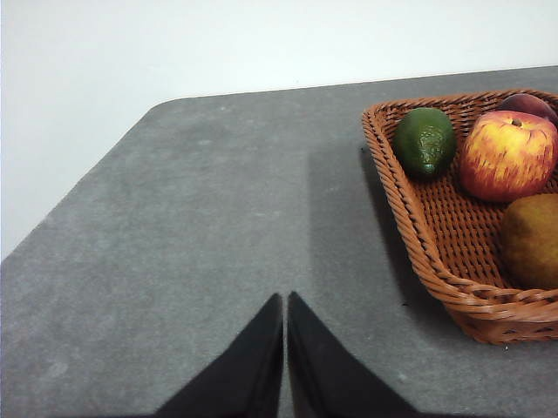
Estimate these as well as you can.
depth of the spot at (503, 392)
I need it in mm.
Answer:
211 mm
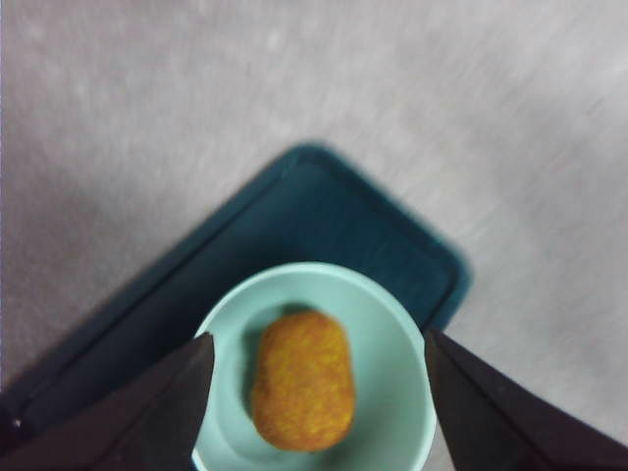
depth of the spot at (172, 396)
I need it in mm.
Answer:
94 mm
